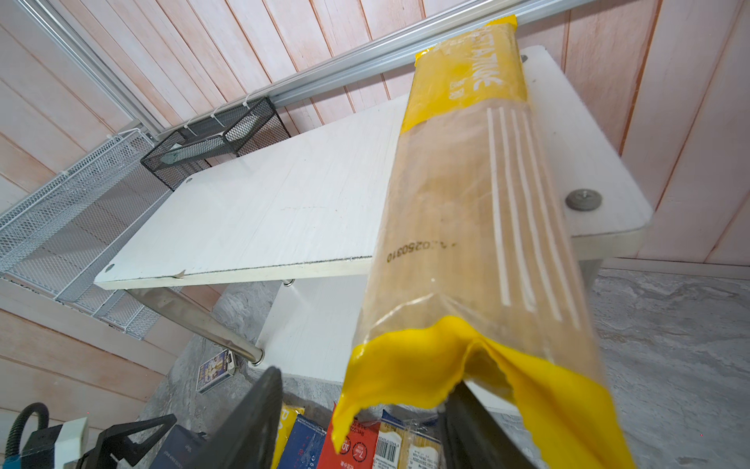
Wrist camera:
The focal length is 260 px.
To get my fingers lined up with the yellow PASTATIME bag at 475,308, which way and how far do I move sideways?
36 mm to the right
